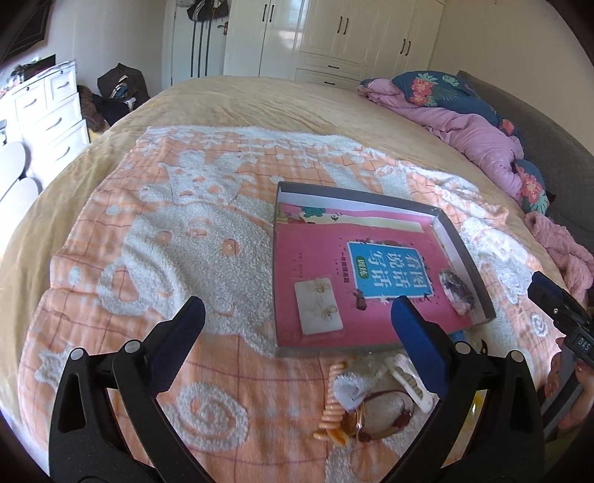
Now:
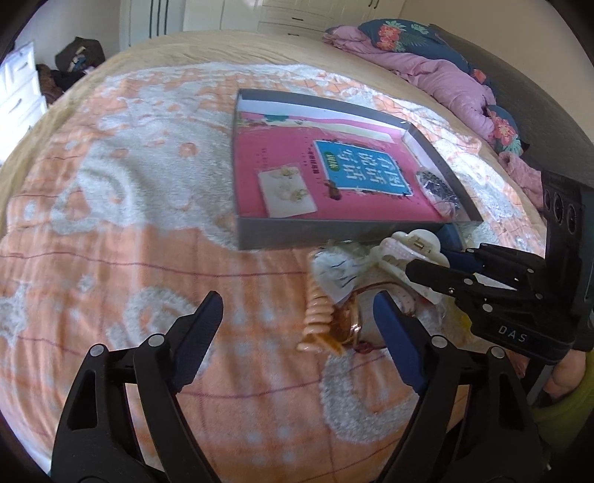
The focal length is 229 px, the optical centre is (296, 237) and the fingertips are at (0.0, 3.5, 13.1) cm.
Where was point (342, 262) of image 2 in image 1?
[356, 384]
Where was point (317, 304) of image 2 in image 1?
[332, 408]
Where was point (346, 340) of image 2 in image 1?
[351, 433]
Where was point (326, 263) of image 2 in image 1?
[343, 384]
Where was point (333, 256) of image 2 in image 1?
[350, 380]
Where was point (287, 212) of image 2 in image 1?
[318, 329]
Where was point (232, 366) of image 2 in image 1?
[263, 445]
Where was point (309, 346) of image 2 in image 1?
[321, 436]
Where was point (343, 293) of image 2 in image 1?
[353, 404]
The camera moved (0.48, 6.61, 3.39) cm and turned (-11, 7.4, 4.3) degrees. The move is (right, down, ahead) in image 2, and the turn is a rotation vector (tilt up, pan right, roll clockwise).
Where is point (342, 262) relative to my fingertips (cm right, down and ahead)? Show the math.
Match in image 1: (356, 384)
Lens distortion: too large to triangulate
Depth by eye ≈ 13.9 cm
Right of the camera = (x − centre x) × depth ÷ focal length = (342 − 296) × 13.9 ÷ 229 = 2.8 cm
Down from the camera = (y − centre y) × depth ÷ focal length = (262 − 237) × 13.9 ÷ 229 = 1.5 cm
From the fingertips = (right, down, depth) − fingertips = (2.8, 1.5, 13.9) − (0.0, 3.5, 13.1) = (2.8, -2.0, 0.8) cm
Would closing now pinch that exact spot? maybe
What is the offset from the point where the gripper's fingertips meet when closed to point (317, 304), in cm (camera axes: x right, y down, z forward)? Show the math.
Match in image 1: (332, 408)
Lens distortion: too large to triangulate
Depth by eye ≈ 14.4 cm
Right of the camera = (x − centre x) × depth ÷ focal length = (317 − 296) × 14.4 ÷ 229 = 1.3 cm
Down from the camera = (y − centre y) × depth ÷ focal length = (304 − 237) × 14.4 ÷ 229 = 4.2 cm
From the fingertips = (right, down, depth) − fingertips = (1.3, 4.2, 14.4) − (0.0, 3.5, 13.1) = (1.3, 0.7, 1.3) cm
Would closing now pinch that exact spot? maybe
